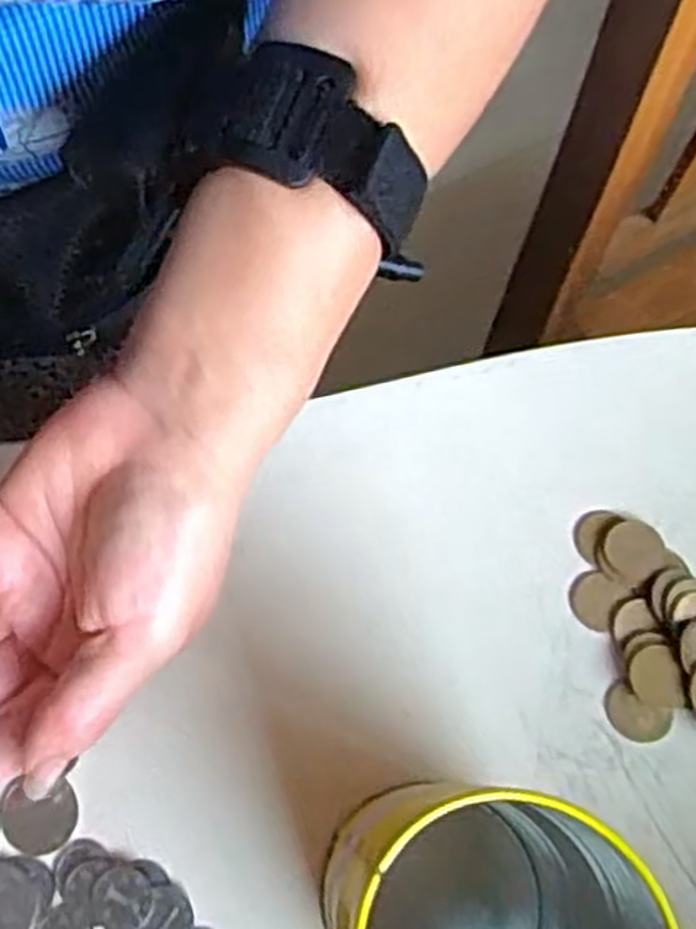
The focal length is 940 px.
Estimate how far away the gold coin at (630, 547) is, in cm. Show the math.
Edge pixels: (606, 571), (656, 531)
Actual size: about 2.2 cm
Apparent size = sqrt((656 - 606)^2 + (571 - 531)^2) = 64 px
Depth = focal length * actual size / apparent size = 940 * 2.2 / 64 = 32.3 cm
